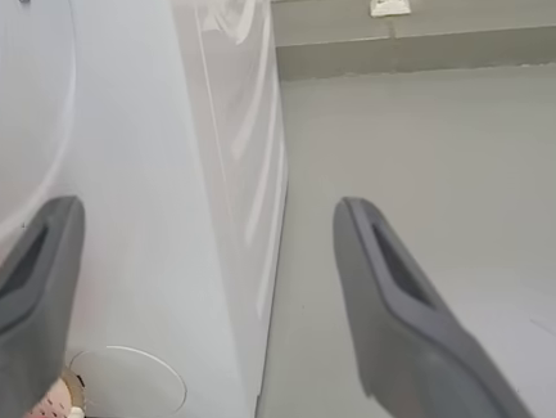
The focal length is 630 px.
> Which is nearer to us in this shot, point column 165, row 203 or point column 492, row 34?
Options: point column 165, row 203 | point column 492, row 34
point column 165, row 203
> what is distance of point column 172, row 106 to the camera
Options: 74.2 centimetres | 39.8 centimetres | 138.4 centimetres
39.8 centimetres
> What depth would a depth sensor at the camera report for point column 479, row 14?
Options: 11.5 centimetres | 121.4 centimetres | 55.4 centimetres | 25.3 centimetres
121.4 centimetres
> What depth does the camera see point column 54, row 171 at?
Options: 152.6 centimetres | 44.1 centimetres | 23.7 centimetres | 82.0 centimetres
44.1 centimetres
> Give me the direct distance from point column 172, row 106 to point column 116, row 337.
Options: 46.3 centimetres | 23.4 centimetres
23.4 centimetres
> Please determine whether point column 258, row 386 is closer to the camera than point column 116, row 337.
Options: Yes | No
No
